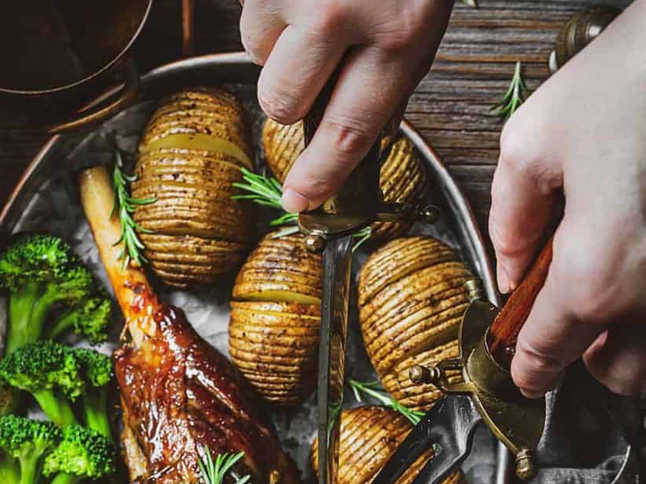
Query: Quick one: the hasselback potato seen at (193,187) or the surface at (567,123), which is farther out from the camera?
Result: hasselback potato seen at (193,187)
Query: Using depth, how far is the surface at (455,110) from the hasselback potato seen at (193,187)? Use inches. A rough figure will do.
Result: 6
Query: Guess how far the surface at (455,110) is from the lens. Use inches. A rough figure will do.
Result: 29
Query: Depth reading at the surface at (170,195)? Use inches. A rough figure will do.
Result: 27
Query: Estimate the real-world distance between the surface at (599,74) and the surface at (170,195). Use inches. A rough figure will do.
Result: 11
Query: Can you tell how far the surface at (599,74) is from the camera? Use inches. A rough figure will do.
Result: 19
